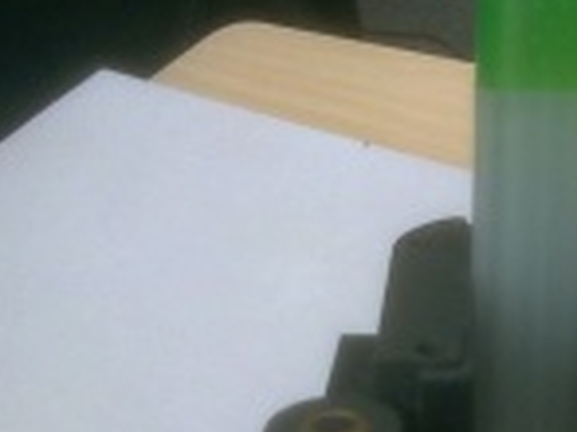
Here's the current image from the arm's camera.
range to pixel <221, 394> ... 12.0 in
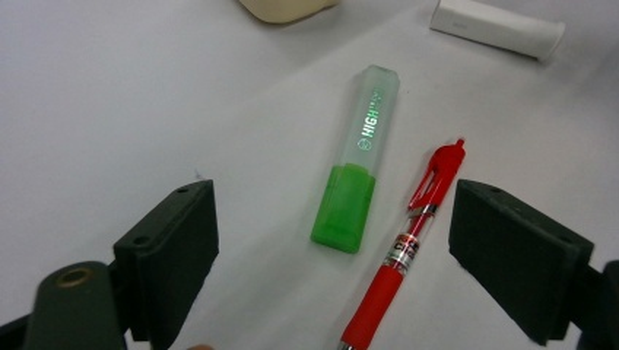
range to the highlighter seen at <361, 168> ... 6.5 in
